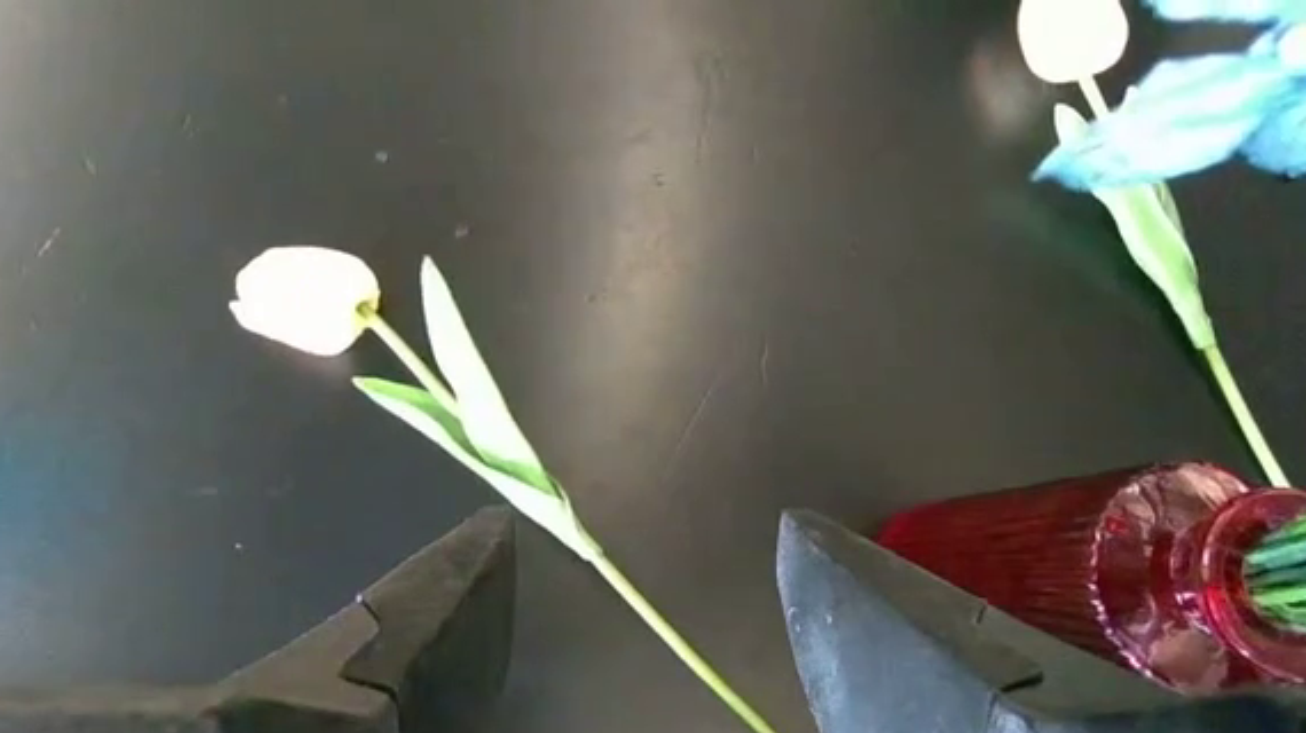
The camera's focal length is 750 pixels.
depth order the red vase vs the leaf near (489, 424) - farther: the leaf
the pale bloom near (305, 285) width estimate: 4 centimeters
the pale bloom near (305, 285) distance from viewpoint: 26 centimeters
